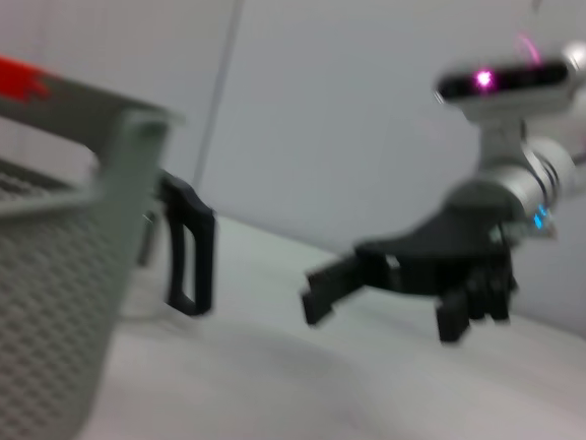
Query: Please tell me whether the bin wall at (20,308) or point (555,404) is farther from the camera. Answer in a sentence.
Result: From the camera's viewpoint, the farther of the bin wall at (20,308) and point (555,404) is point (555,404).
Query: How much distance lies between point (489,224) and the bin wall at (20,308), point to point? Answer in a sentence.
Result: The Euclidean distance from point (489,224) to the bin wall at (20,308) measures 281 millimetres.
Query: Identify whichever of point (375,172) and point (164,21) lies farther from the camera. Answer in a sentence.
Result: Of point (375,172) and point (164,21), the one sitting further away is point (375,172).
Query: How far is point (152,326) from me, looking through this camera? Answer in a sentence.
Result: In this image, the depth of point (152,326) is roughly 519 millimetres.
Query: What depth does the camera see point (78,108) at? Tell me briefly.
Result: Point (78,108) has a depth from the camera of 372 millimetres.
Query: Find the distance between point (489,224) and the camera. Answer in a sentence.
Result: By my estimate, point (489,224) is 401 millimetres from the camera.
